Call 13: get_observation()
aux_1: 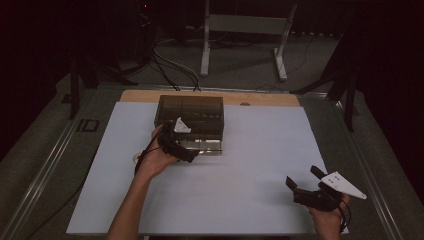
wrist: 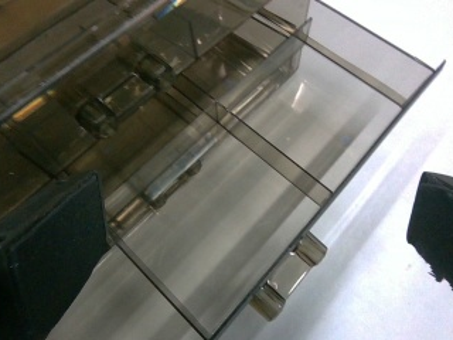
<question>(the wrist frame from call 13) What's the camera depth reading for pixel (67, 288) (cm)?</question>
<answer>6.9 cm.</answer>
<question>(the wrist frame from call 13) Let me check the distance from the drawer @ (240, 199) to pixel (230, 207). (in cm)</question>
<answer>0.8 cm.</answer>
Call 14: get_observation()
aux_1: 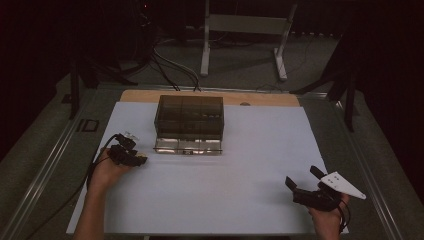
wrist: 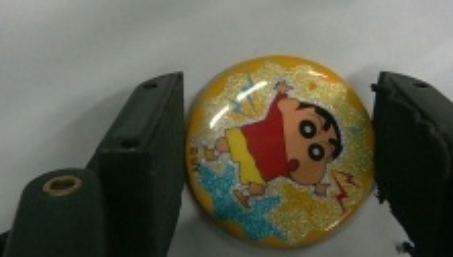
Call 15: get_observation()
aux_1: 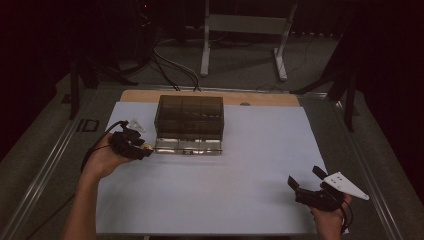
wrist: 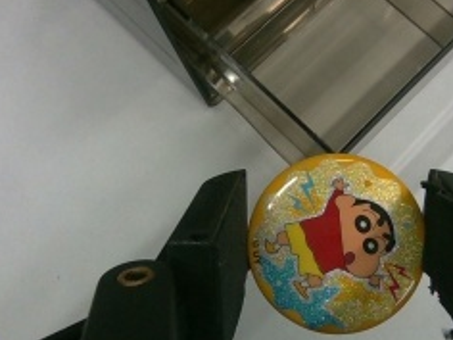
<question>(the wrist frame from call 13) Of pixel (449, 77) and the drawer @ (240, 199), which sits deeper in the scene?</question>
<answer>Pixel (449, 77).</answer>
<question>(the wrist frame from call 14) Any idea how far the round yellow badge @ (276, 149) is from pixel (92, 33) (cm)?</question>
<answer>5.6 cm.</answer>
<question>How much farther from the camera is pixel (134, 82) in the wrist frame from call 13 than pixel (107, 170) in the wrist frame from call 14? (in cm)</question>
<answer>3.6 cm.</answer>
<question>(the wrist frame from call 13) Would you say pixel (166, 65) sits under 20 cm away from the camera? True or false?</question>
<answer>True.</answer>
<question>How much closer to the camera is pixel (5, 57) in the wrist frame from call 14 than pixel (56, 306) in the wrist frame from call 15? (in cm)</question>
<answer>8.5 cm.</answer>
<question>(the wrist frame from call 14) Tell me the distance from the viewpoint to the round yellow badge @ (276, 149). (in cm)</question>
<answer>9.0 cm.</answer>
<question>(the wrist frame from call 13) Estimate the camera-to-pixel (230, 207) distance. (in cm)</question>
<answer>17.4 cm.</answer>
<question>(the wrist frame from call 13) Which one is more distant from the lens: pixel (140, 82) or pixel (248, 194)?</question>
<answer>Pixel (248, 194).</answer>
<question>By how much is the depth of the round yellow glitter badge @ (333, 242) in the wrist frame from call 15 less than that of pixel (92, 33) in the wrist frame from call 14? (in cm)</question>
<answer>2.7 cm.</answer>
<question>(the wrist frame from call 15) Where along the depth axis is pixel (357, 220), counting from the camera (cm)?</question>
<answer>8.5 cm.</answer>
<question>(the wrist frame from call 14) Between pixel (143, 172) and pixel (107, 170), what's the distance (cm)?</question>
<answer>0.6 cm.</answer>
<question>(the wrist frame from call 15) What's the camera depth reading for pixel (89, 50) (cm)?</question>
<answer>23.3 cm.</answer>
